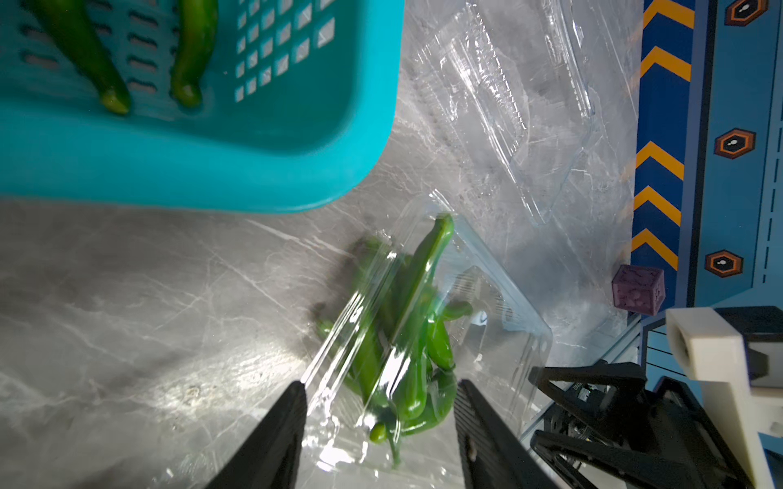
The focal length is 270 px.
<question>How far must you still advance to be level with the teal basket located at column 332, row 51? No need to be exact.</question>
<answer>3 cm</answer>
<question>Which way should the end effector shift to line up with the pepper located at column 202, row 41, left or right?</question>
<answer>left</answer>
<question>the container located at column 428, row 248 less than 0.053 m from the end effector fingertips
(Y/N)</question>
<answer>N</answer>
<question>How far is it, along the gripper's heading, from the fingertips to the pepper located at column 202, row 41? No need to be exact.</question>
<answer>8 cm</answer>
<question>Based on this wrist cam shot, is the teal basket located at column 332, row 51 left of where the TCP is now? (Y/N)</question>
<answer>Y</answer>
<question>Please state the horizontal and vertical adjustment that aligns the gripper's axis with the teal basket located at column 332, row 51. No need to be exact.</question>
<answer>left 1 cm, up 10 cm</answer>
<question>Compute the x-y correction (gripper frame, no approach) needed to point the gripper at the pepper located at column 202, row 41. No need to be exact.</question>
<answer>left 8 cm, up 11 cm</answer>
